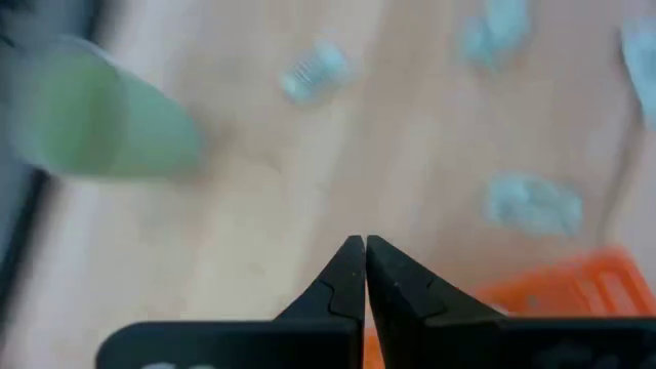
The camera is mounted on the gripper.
> The point at [237, 32] — depth?
Approx. 325 mm.
> The point at [578, 251] — depth?
Approx. 216 mm.
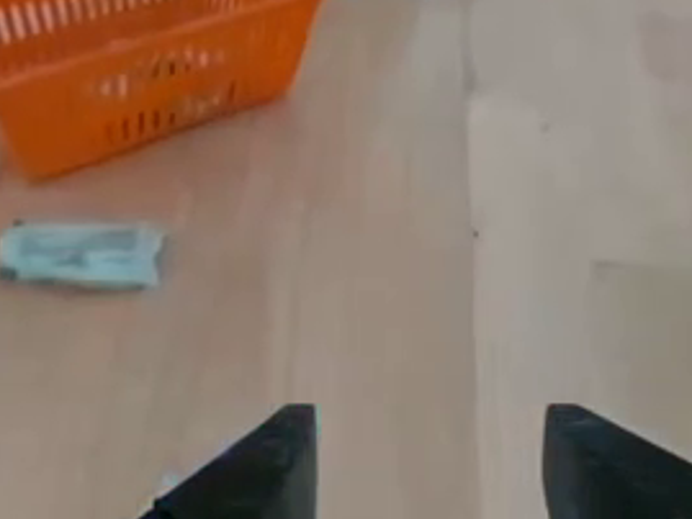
> The point at [294, 438] — depth?
Approx. 93 mm.
> The point at [240, 96] — depth?
Approx. 363 mm.
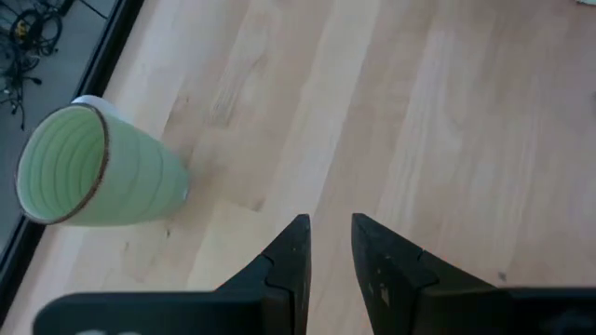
> The point at [399, 305] — depth?
Approx. 68 mm.
> The point at [510, 252] — depth?
Approx. 200 mm.
